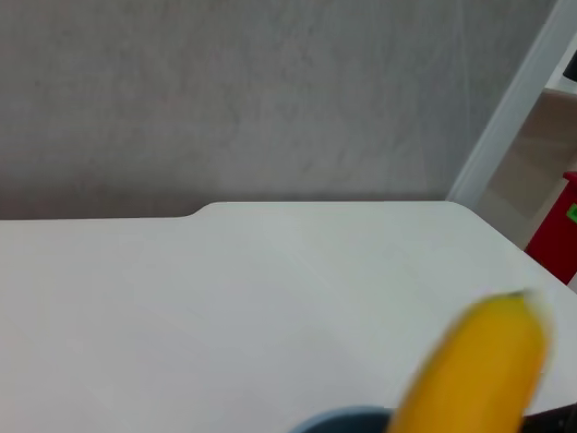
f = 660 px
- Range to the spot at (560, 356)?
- Roughly 0.643 m.
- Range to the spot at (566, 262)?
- Roughly 1.766 m.
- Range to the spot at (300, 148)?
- Roughly 0.730 m.
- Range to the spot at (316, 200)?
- Roughly 0.796 m.
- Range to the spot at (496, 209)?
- Roughly 2.112 m.
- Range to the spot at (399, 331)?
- Roughly 0.598 m.
